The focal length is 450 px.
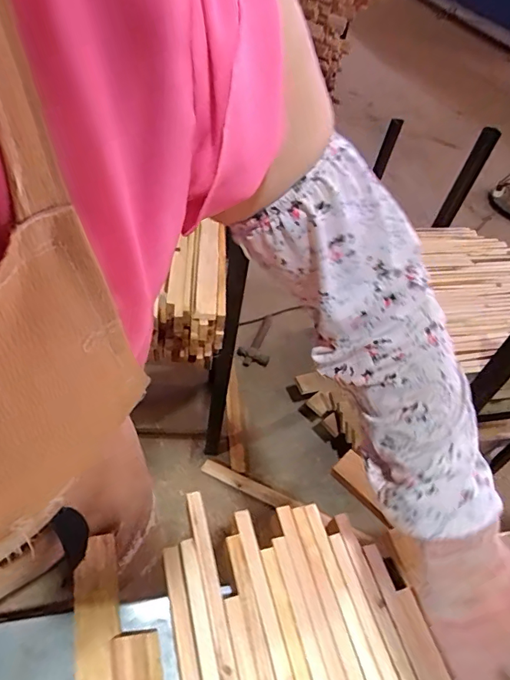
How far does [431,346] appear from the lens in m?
0.32

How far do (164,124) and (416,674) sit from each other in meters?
0.47

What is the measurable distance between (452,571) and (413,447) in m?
0.08

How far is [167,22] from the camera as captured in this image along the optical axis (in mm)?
162

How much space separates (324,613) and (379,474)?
0.17m

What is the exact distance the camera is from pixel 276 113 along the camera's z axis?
0.20 metres

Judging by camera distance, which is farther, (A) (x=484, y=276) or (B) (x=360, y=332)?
(A) (x=484, y=276)

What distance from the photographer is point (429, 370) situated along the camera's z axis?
320 millimetres

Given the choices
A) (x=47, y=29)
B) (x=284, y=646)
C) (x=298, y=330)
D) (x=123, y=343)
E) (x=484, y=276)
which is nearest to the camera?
(x=47, y=29)

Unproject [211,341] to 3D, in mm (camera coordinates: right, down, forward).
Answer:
(-79, 3, 829)

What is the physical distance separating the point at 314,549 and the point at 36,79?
449 mm

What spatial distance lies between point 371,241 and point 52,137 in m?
0.20

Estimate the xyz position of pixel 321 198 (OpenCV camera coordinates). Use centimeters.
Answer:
(3.7, -7.9, 25.6)

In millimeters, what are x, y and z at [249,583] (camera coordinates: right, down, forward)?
(-5, 232, 431)

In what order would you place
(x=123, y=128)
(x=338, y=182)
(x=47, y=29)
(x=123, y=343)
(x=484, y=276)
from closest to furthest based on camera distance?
(x=47, y=29) → (x=123, y=128) → (x=123, y=343) → (x=338, y=182) → (x=484, y=276)

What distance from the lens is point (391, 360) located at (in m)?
0.32

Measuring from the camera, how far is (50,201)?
0.542 ft

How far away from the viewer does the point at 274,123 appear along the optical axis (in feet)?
0.67

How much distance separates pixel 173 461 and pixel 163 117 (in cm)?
120.4

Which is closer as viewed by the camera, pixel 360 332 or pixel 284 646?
pixel 360 332

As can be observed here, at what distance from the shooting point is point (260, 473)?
137.7cm

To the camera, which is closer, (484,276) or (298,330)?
(484,276)

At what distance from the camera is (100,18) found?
15.2 centimetres
